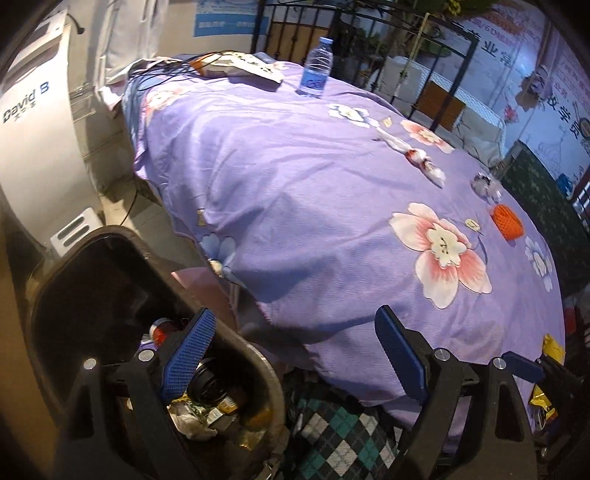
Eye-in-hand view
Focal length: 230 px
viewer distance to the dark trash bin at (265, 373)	163 mm
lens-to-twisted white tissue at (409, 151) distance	368 mm
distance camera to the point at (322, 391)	251 mm
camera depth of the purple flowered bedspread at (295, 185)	237 mm
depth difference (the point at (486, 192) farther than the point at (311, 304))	162 mm
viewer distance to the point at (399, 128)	485 mm
